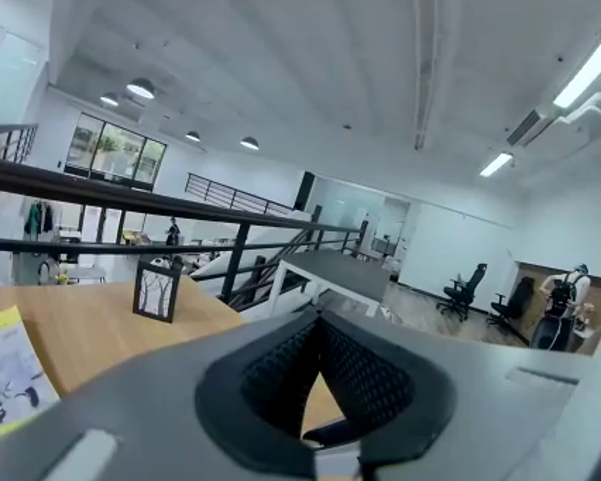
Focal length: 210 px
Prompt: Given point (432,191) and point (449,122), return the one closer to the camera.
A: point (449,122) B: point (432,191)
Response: A: point (449,122)

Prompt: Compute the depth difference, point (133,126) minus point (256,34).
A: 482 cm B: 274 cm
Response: B: 274 cm

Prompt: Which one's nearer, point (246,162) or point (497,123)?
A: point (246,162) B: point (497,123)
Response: B: point (497,123)

